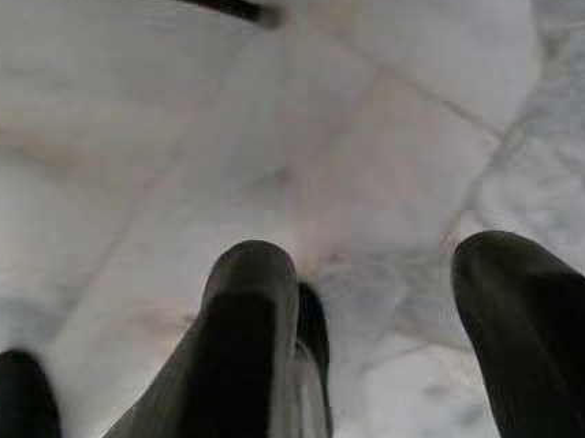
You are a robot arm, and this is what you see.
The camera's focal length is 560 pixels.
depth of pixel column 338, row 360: 62.6 cm.
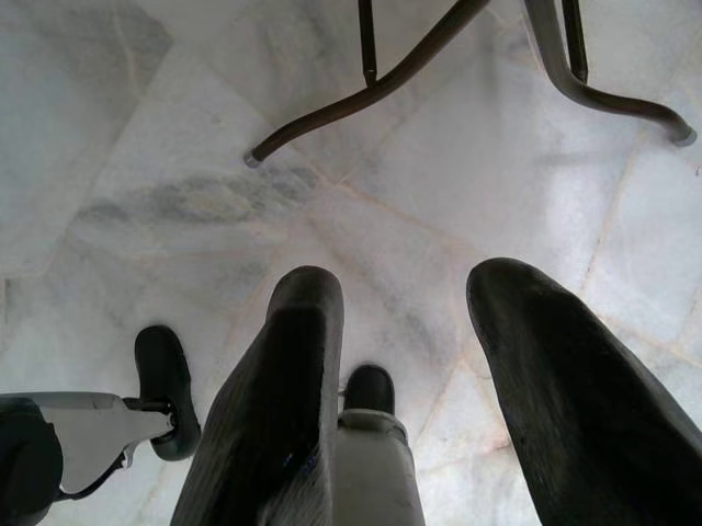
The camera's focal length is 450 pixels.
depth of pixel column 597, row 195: 63.5 cm.
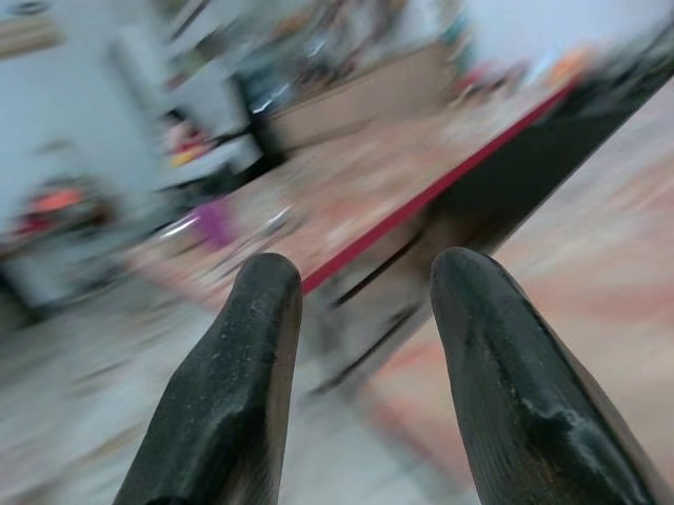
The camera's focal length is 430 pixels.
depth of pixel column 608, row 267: 29.1 cm.
